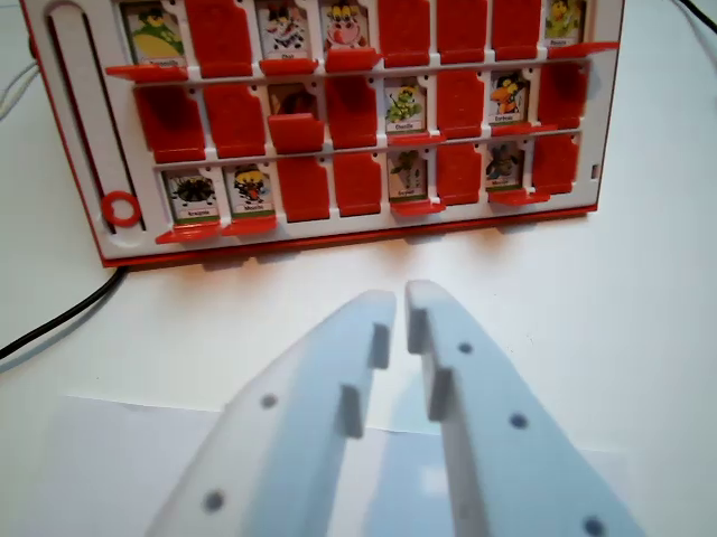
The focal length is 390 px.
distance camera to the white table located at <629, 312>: 23.5cm
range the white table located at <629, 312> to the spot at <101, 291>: 30.7cm
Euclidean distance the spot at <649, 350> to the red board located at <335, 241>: 19.5cm
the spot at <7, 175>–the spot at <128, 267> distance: 11.1cm
